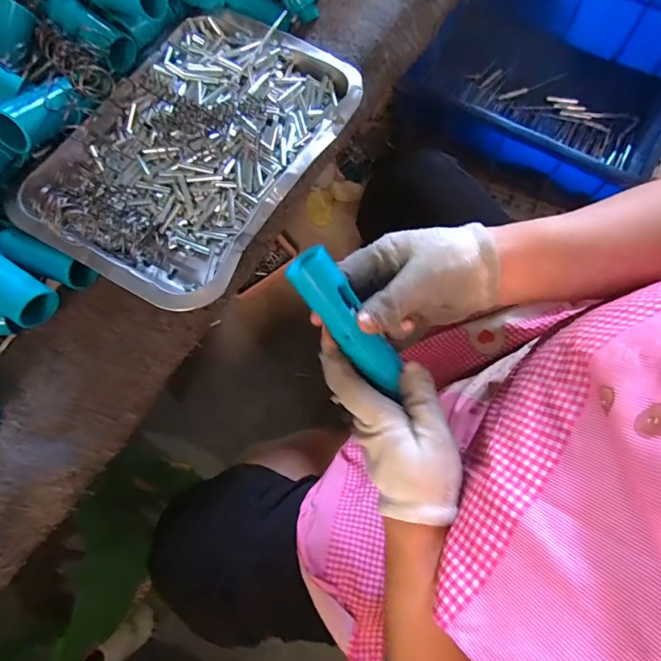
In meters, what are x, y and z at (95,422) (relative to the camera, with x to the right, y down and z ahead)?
(-0.172, 0.067, 0.314)

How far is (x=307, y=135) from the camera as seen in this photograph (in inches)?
13.33

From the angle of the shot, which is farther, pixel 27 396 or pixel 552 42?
pixel 552 42

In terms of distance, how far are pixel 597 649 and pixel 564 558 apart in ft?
0.11

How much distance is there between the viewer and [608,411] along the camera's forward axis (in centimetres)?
20.4

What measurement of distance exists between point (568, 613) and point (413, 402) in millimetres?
131

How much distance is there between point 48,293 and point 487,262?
296 mm

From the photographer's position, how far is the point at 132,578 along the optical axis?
52.6 centimetres

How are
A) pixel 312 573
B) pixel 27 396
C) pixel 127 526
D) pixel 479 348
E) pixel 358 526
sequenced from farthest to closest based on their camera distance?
pixel 127 526 → pixel 479 348 → pixel 358 526 → pixel 312 573 → pixel 27 396

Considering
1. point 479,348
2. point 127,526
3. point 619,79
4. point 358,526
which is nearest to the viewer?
point 358,526

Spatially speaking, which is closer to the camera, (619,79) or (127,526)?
(127,526)

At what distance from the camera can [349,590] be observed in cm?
39.3

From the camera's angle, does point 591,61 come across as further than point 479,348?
Yes

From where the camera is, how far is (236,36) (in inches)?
14.24

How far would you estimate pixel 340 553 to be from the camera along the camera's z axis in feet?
1.33

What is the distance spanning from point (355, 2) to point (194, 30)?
0.531ft

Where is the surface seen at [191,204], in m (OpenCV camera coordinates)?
(-0.109, -0.099, 0.330)

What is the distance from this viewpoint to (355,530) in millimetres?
425

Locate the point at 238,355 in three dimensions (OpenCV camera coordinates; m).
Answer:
(-0.196, 0.052, 0.908)

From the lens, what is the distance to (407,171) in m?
0.53

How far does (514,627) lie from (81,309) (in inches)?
13.07

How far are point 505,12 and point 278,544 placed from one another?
888 millimetres

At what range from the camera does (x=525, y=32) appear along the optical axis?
0.73 metres
